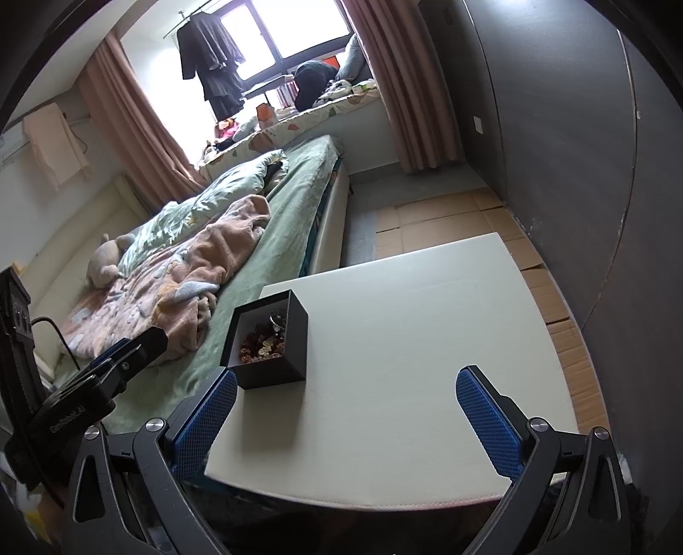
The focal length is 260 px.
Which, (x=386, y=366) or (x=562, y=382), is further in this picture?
(x=386, y=366)

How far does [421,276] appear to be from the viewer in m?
0.366

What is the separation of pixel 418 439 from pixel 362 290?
9.08 inches

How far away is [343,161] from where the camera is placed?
5.402 feet

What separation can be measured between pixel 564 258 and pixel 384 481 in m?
0.822

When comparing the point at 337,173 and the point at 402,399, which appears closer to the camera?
the point at 402,399

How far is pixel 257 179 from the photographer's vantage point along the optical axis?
2.889 feet

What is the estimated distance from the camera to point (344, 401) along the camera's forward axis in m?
0.280

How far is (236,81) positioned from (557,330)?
2737mm

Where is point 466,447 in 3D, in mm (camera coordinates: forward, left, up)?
(195, -111, -142)

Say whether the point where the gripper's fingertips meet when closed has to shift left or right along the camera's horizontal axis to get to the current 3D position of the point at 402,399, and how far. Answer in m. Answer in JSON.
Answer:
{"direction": "right", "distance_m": 0.059}

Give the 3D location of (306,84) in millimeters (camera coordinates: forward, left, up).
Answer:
(1466, 290, 1542)

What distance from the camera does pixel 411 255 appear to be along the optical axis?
405 millimetres

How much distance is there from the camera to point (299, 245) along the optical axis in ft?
2.312

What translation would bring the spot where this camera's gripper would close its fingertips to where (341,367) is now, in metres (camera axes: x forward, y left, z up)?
(0.185, 0.006, -0.053)

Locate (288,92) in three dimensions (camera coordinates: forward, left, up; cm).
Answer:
(183.6, 51.7, 182.7)

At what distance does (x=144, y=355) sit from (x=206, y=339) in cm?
36.9

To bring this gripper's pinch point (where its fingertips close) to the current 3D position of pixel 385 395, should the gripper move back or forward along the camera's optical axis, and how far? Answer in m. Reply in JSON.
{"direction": "forward", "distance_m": 0.139}

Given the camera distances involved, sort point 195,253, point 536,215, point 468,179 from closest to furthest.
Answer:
point 195,253 < point 536,215 < point 468,179

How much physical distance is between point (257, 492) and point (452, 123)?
183.6cm

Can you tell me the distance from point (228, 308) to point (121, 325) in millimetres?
389

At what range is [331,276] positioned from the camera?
0.445 metres

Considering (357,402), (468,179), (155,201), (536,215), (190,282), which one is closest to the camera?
(357,402)

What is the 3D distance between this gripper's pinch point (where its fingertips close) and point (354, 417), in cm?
16.4

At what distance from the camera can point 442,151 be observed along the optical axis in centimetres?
143.3

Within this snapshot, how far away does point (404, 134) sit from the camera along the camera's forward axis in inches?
52.86
